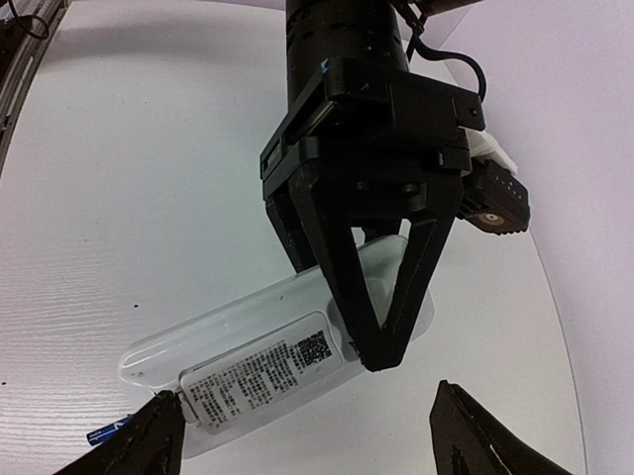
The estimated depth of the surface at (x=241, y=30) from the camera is 43.6 centimeters.
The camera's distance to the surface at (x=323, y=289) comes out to 12.6 centimeters.
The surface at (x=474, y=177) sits 15.4 centimeters from the camera.
